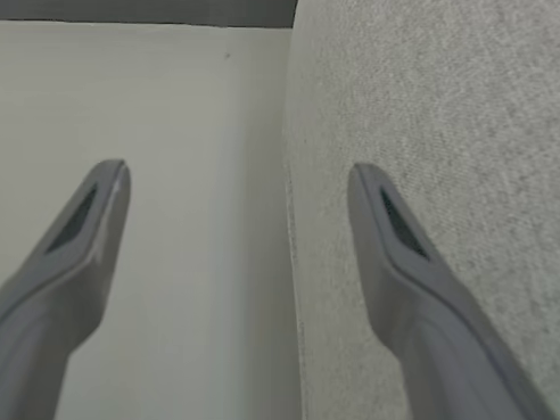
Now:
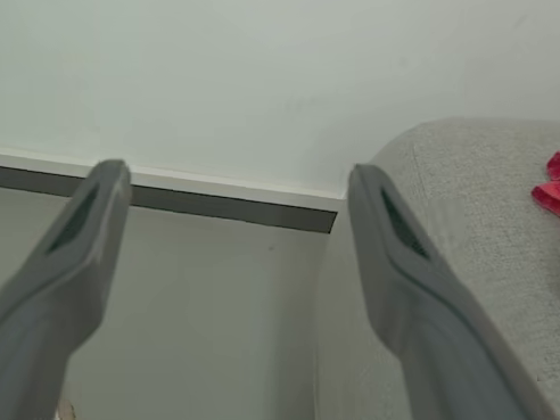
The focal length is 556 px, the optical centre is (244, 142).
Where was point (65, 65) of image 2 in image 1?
out of view
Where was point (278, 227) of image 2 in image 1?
[235, 27]
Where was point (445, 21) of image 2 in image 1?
out of view
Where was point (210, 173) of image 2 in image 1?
out of view
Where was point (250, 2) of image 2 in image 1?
out of view
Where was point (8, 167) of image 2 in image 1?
out of view
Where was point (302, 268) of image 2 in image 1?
[270, 75]
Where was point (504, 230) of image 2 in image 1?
out of view
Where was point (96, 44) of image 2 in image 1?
out of view
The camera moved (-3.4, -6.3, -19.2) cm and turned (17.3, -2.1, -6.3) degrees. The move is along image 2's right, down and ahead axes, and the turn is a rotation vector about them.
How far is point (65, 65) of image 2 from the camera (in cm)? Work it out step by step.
In image 1: out of view, so can't triangulate
Depth by eye ≈ 72.1 cm
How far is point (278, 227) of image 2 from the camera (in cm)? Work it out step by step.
In image 1: (235, 27)
Lens distortion: small
With the camera's turn undone = (235, 27) rotated by (-17.3, 2.1, 6.3) degrees = (259, 197)
Shift in y = 197 - 227 = -30 px
Pixels from centre = 197 - 142 = 55 px
Depth = (focal length * move down - pixels from centre * move ahead) / shift = (556 * (-6.3) - 55 * (-19.2)) / (-30) = (-3502.8 - (-1056)) / (-30) = -2446.8 / (-30) = 81.6 cm
